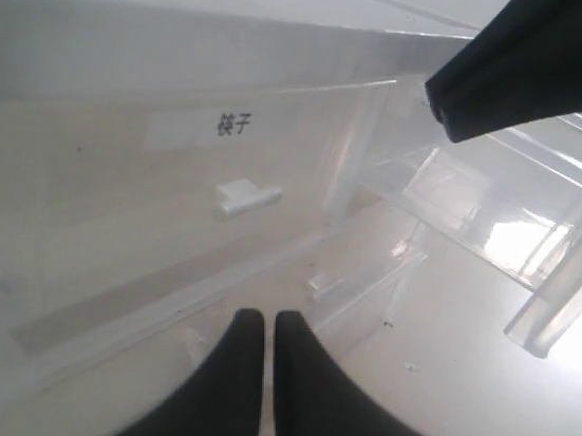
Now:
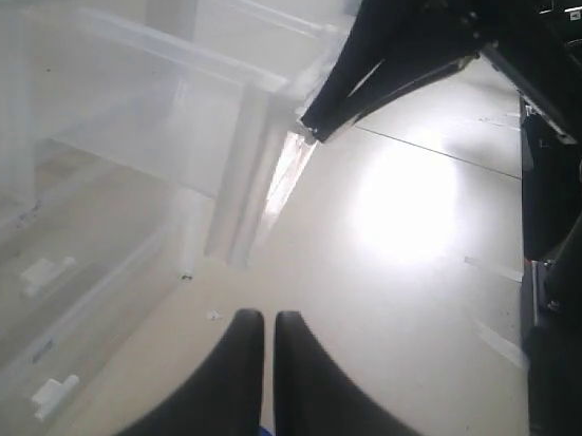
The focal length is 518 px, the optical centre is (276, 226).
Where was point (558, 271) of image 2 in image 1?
out of view
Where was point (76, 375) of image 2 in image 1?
hidden
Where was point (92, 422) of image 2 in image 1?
hidden
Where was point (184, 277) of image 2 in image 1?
[385, 323]
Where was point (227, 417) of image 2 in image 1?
on the gripper
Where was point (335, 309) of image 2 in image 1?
[534, 398]
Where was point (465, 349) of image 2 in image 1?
out of view
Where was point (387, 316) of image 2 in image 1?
out of view
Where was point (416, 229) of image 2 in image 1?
out of view
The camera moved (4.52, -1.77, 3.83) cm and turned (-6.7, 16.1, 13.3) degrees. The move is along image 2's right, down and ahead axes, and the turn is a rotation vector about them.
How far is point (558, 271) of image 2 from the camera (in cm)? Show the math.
In image 1: out of view, so can't triangulate
Depth ≈ 44.7 cm
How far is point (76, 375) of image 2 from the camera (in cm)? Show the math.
In image 1: hidden, so can't triangulate
Depth ≈ 28.5 cm
